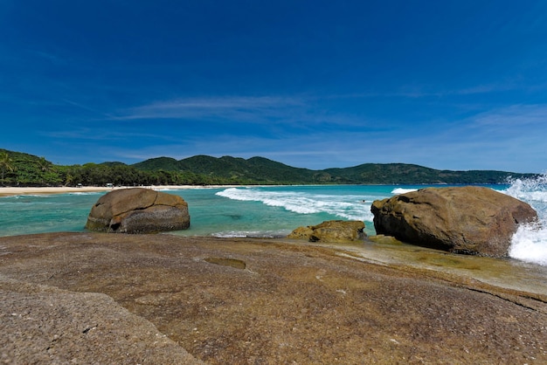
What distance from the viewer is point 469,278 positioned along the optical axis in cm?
802

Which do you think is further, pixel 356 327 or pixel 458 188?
pixel 458 188

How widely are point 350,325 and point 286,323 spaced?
1037mm

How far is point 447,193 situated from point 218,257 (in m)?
11.6

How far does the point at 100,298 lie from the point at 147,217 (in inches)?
526

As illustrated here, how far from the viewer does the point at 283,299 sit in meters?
5.36

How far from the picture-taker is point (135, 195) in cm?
1783

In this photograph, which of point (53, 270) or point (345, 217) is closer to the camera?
point (53, 270)

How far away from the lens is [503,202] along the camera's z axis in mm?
13102

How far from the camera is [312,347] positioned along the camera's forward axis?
3.78 m

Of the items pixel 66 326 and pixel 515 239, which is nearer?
pixel 66 326

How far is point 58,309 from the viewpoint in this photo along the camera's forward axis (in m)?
4.18

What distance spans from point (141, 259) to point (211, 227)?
11.5 meters

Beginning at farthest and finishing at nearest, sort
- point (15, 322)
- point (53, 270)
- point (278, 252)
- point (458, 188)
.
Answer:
point (458, 188)
point (278, 252)
point (53, 270)
point (15, 322)

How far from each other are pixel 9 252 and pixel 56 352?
8.01m

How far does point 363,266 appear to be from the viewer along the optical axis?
8.55m

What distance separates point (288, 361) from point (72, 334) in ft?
9.08

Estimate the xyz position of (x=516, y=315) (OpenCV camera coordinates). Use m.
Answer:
(4.44, 2.43, 5.05)

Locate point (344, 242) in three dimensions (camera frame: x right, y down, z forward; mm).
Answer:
(3727, 3132, 14500)

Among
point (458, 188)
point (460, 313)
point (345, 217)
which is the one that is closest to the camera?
point (460, 313)

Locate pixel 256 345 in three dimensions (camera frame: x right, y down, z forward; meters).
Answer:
(-0.23, 2.20, 3.74)

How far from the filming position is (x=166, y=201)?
1852 centimetres

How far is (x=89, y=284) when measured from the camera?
570cm
